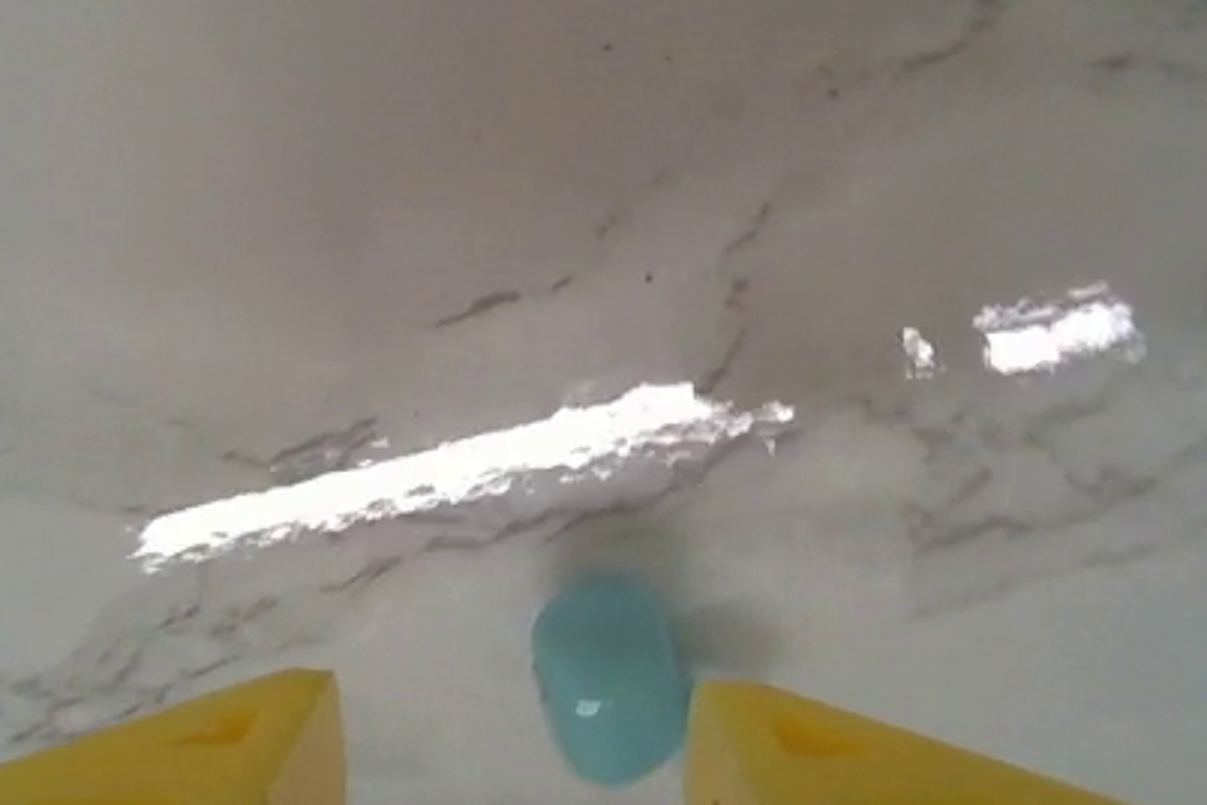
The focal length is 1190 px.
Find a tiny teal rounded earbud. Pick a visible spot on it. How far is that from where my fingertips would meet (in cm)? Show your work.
Where the fingertips would meet: at (515, 727), depth ≈ 9.3 cm
Tiny teal rounded earbud: at (614, 680), depth ≈ 11.6 cm
Ahead = object depth - fingertip depth = 11.6 - 9.3 = 2.3 cm
Right of the fingertips ≈ 1.0 cm
Down from the fingertips ≈ 0.4 cm
Straight-line distance = √(ahead² + right² + down²) = √(2.3² + 1.0² + 0.4²) = 2.5 cm
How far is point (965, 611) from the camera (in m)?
0.121
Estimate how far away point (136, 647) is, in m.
0.141
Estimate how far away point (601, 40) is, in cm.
10.2
